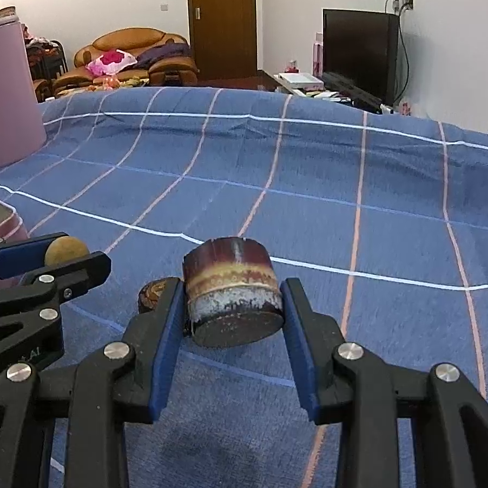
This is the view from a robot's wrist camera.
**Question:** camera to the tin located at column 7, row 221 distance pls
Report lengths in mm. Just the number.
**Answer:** 201

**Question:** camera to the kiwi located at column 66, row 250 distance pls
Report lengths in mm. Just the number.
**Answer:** 159

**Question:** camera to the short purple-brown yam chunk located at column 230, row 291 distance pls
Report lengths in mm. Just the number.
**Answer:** 103

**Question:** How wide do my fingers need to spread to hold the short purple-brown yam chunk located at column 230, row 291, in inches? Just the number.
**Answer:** 1.3

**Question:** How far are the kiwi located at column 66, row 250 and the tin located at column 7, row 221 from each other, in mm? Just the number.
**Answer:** 86

